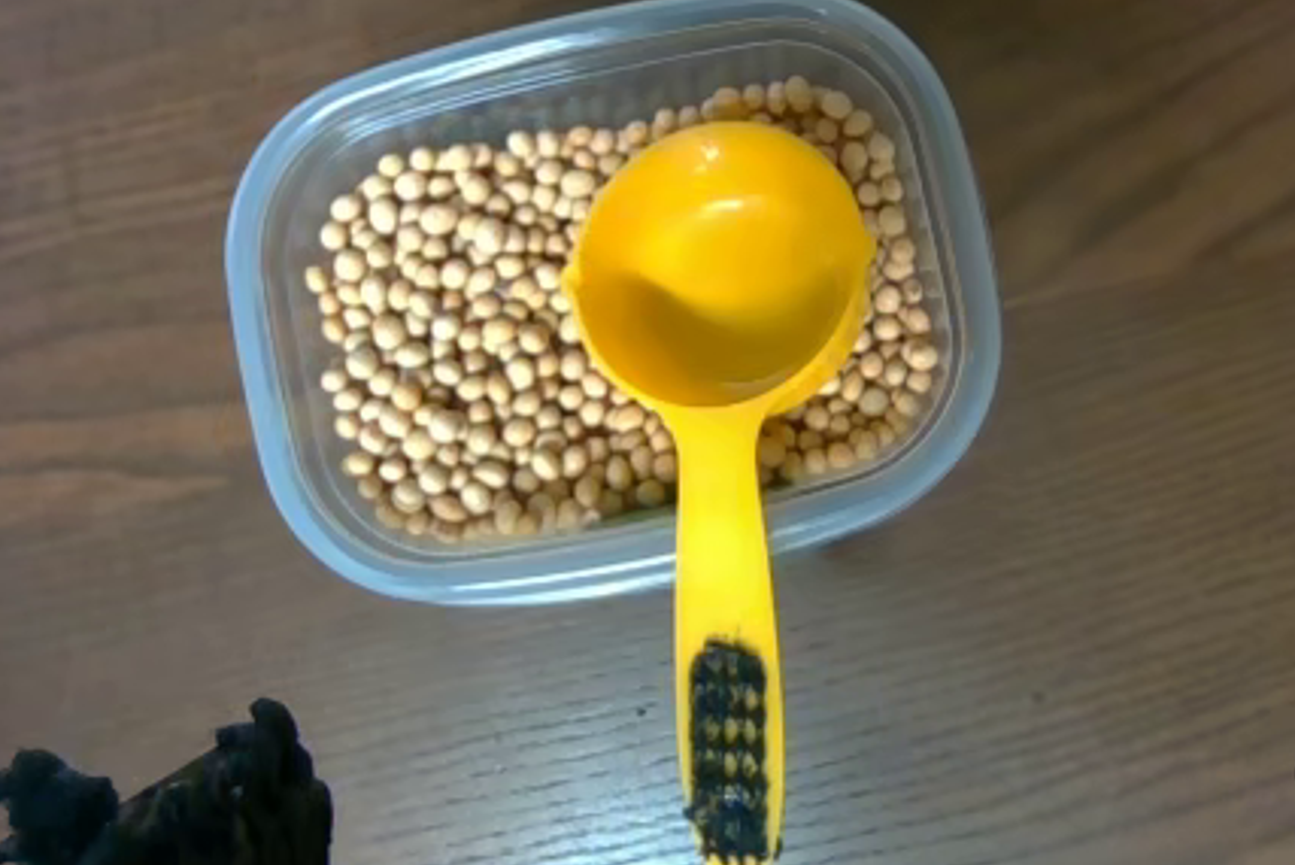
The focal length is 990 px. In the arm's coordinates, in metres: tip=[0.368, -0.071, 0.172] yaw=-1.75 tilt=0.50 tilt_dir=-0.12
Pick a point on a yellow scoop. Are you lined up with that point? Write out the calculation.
Yellow scoop: pixel (714, 277)
Spot straight below the gripper: (800, 588)
Gap right in the picture ≈ -0.019 m
Gap up in the picture ≈ 0.075 m
Picture right, in the arm's axes = (cos(yaw), sin(yaw)) = (cos(-1.75), sin(-1.75)) = (-0.178, -0.984)
Picture up, in the arm's axes = (-sin(yaw), cos(yaw)) = (0.984, -0.178)
Move = gap right · picture right + gap up · picture up = -0.019 · (-0.178, -0.984) + 0.075 · (0.984, -0.178) = (0.077, 0.005) m
New position = tip + move = (0.368, -0.071) + (0.077, 0.005) = (0.445, -0.066) m
Distance to move = √(0.077² + 0.005²) = 0.077 m
Lined up (within 0.02 m)? 0.077 ≥ 0.02, so no
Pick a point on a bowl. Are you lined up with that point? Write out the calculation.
Bowl: pixel (580, 71)
Spot straight below the gripper: (800, 588)
Gap right in the picture ≈ -0.047 m
Gap up in the picture ≈ 0.120 m
Picture right, in the arm's axes = (cos(yaw), sin(yaw)) = (cos(-1.75), sin(-1.75)) = (-0.178, -0.984)
Picture up, in the arm's axes = (-sin(yaw), cos(yaw)) = (0.984, -0.178)
Move = gap right · picture right + gap up · picture up = -0.047 · (-0.178, -0.984) + 0.120 · (0.984, -0.178) = (0.126, 0.025) m
New position = tip + move = (0.368, -0.071) + (0.126, 0.025) = (0.494, -0.046) m
Distance to move = √(0.126² + 0.025²) = 0.128 m
Lined up (within 0.02 m)? 0.128 ≥ 0.02, so no
